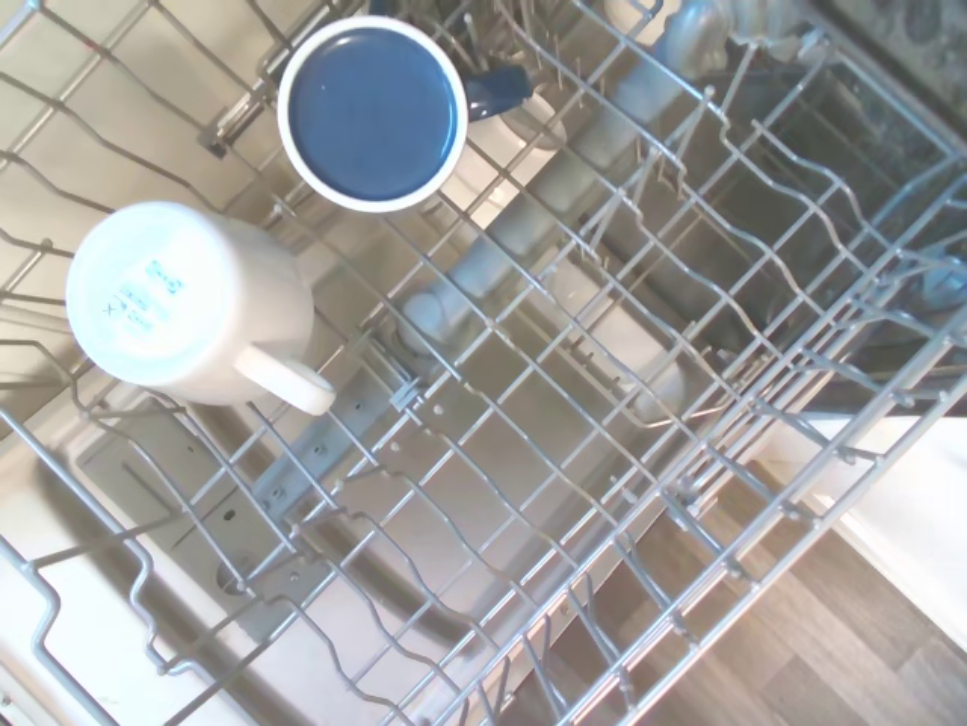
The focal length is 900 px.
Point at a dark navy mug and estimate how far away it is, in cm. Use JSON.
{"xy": [372, 115], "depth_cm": 41.0}
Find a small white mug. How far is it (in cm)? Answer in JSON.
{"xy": [188, 303], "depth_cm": 41.9}
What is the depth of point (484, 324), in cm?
51.1
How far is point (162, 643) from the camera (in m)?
0.68
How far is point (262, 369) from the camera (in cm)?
43.8
